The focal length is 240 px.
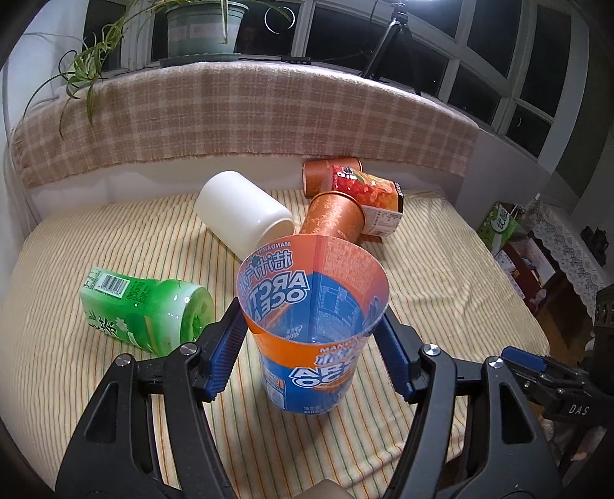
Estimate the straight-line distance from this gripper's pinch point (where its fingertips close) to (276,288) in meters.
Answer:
0.020

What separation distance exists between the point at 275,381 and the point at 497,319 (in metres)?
0.318

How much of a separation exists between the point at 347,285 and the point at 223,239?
0.159 meters

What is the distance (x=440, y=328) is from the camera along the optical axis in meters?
0.231

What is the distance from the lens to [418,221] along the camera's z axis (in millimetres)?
366

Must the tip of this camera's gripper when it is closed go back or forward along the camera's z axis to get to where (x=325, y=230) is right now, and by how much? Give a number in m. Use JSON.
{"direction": "forward", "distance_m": 0.099}

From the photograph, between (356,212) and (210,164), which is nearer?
(356,212)

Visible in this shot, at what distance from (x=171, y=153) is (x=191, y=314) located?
246 millimetres

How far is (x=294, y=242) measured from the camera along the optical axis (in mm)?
127

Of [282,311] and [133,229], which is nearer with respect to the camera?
[282,311]

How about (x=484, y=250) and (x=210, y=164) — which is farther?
(x=484, y=250)

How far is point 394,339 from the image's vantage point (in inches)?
3.35

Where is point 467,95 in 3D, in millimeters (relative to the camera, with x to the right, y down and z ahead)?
(1022, -948, 1027)

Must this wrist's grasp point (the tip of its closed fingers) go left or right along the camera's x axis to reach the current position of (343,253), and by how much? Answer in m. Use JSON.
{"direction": "right", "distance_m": 0.019}

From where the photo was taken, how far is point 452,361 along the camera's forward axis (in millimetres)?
66

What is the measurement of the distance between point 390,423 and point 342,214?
0.693ft

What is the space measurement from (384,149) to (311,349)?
14.78 inches

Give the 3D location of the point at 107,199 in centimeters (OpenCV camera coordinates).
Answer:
(-33.3, -7.5, 28.4)

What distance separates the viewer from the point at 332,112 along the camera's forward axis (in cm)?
30.4

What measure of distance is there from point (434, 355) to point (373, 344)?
0.151m

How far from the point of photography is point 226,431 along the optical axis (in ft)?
0.432

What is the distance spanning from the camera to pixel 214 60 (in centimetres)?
26.4

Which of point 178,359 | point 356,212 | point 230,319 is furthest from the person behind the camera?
point 356,212

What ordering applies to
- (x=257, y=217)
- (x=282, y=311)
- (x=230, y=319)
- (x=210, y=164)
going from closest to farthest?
(x=230, y=319) < (x=282, y=311) < (x=257, y=217) < (x=210, y=164)

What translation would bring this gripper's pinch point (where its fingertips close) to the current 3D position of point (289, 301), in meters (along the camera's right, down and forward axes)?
(-0.011, 0.000, 0.008)

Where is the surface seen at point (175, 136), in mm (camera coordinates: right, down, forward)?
(-181, -147, 264)

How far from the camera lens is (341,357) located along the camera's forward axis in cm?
9.2
